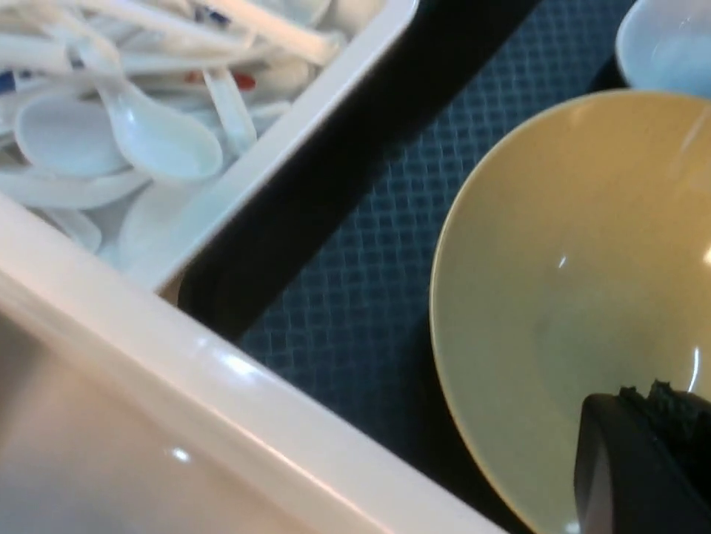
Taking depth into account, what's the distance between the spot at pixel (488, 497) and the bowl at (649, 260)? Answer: 156 millimetres.
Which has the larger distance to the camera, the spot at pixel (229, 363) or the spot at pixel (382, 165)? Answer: The spot at pixel (382, 165).
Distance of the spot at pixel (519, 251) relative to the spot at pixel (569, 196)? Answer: 40 millimetres.
